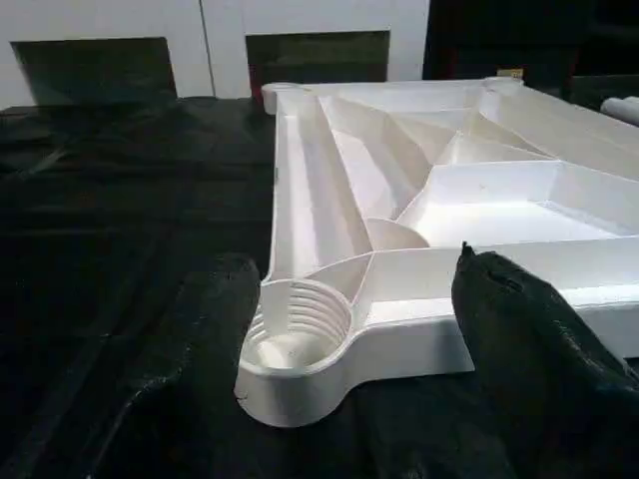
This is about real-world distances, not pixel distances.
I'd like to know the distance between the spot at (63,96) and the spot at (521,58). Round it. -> About 0.72 metres.
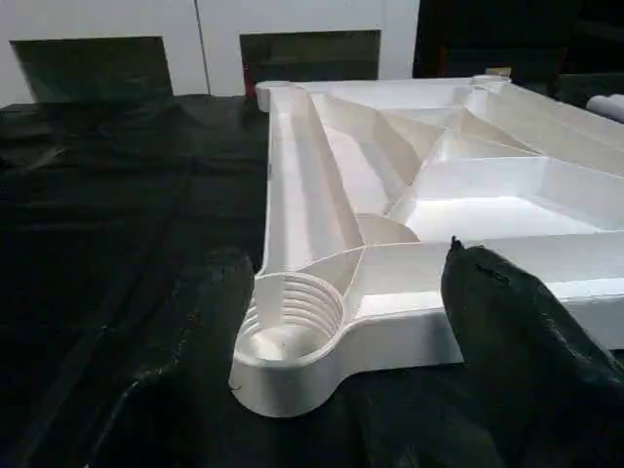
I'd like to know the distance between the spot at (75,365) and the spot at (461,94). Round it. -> About 0.50 metres.
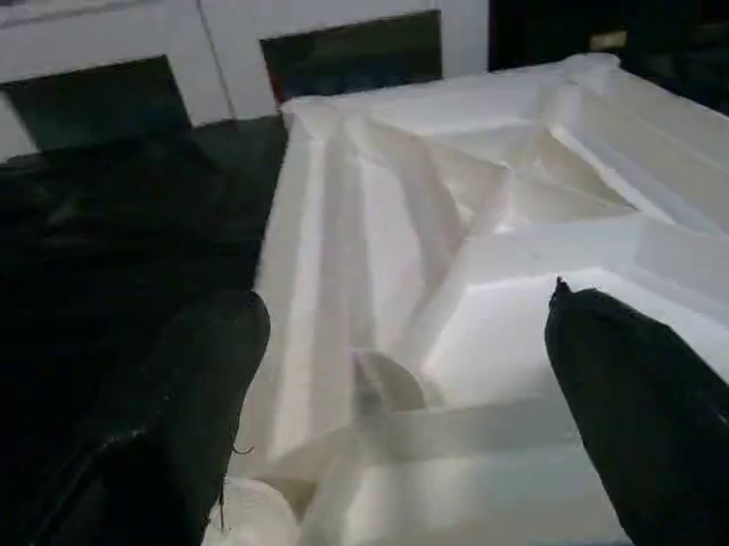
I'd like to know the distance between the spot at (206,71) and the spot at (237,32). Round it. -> About 0.06 metres.
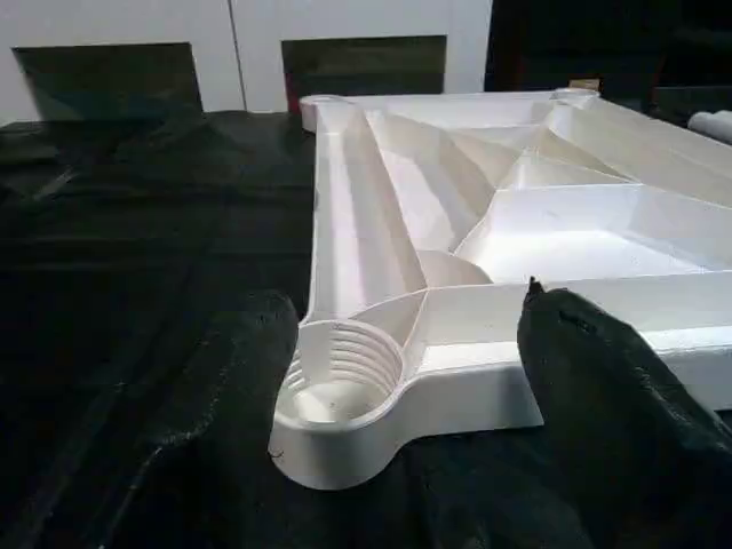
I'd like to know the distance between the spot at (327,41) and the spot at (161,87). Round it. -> About 0.23 metres.
